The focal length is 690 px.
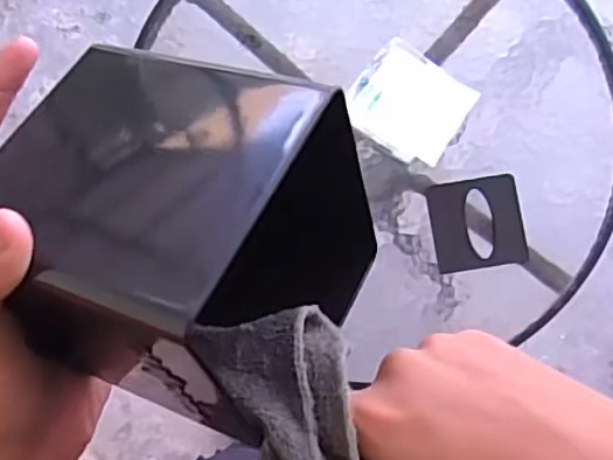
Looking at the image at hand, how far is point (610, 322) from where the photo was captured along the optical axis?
145.9 cm

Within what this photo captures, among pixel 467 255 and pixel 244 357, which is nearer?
pixel 244 357

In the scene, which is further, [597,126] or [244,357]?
[597,126]

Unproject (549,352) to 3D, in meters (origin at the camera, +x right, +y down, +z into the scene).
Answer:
(0.505, 0.253, 1.411)

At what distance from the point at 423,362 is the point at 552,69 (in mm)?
631

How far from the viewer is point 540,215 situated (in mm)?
796

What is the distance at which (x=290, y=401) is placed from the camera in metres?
0.265

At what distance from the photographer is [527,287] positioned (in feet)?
3.319

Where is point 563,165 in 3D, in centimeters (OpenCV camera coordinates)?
(29.8, -7.5, 79.3)

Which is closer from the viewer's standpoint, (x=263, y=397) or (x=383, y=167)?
(x=263, y=397)

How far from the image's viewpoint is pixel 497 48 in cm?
82.3

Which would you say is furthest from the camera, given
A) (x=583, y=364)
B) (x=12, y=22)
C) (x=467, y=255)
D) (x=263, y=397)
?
(x=12, y=22)

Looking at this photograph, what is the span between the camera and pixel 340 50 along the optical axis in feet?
2.710

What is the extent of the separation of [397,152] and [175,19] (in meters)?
0.317

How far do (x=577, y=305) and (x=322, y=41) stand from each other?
3.051 ft

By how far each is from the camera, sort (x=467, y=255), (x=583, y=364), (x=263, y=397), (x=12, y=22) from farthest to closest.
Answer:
(x=12, y=22) > (x=583, y=364) > (x=467, y=255) > (x=263, y=397)

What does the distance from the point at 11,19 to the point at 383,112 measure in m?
1.144

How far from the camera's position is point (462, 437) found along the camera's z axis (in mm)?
247

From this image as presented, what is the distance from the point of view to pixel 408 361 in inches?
10.74

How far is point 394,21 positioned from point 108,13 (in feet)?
3.159

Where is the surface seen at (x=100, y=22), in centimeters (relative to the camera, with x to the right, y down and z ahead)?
(-45.5, -46.0, 158.6)

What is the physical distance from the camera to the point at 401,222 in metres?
0.837

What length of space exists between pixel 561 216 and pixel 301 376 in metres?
0.606
